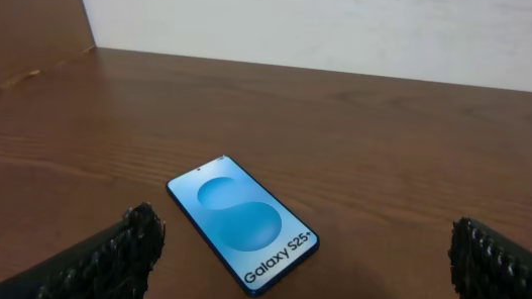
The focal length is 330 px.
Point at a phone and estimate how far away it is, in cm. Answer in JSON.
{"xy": [259, 239], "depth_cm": 27.8}
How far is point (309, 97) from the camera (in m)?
0.516
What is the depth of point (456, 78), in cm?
57.9
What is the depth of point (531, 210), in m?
0.325
